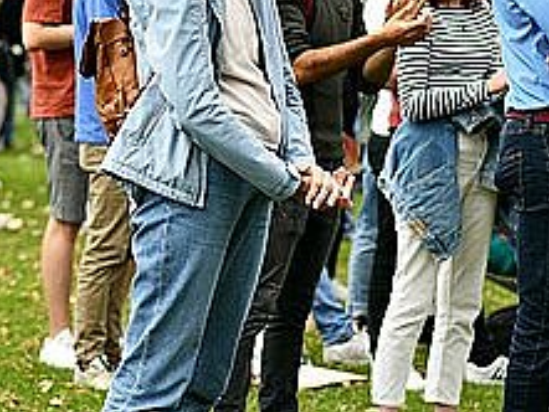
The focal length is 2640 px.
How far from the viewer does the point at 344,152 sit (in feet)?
32.3

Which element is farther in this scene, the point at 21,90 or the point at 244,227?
the point at 21,90

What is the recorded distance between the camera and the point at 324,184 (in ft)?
23.0

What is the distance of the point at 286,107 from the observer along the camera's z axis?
716 centimetres

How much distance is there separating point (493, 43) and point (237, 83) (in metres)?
3.41

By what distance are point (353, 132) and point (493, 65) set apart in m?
1.53

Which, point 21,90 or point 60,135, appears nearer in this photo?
point 60,135

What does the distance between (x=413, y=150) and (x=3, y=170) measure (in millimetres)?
14420

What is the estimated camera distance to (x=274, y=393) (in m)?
9.82

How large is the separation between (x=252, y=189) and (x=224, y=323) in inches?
15.2

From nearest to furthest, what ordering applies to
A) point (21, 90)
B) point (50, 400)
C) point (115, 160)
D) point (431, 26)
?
point (115, 160) < point (431, 26) < point (50, 400) < point (21, 90)

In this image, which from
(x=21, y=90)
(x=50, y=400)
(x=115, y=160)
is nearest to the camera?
(x=115, y=160)

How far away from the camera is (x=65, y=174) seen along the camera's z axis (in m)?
12.2

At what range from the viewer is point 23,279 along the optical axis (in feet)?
53.0

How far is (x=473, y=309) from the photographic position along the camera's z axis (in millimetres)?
10424

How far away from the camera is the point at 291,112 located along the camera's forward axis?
7210 millimetres

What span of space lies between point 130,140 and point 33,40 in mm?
5253

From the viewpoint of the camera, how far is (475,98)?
1016cm

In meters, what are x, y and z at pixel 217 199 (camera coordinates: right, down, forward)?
(-0.15, -0.02, 6.94)

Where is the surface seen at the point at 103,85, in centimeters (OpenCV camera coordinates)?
(-48, -34, 737)

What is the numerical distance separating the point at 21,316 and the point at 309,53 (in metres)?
5.43

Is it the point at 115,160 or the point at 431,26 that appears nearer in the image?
the point at 115,160

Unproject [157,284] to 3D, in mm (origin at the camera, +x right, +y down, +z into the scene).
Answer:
(-308, 206, 6947)
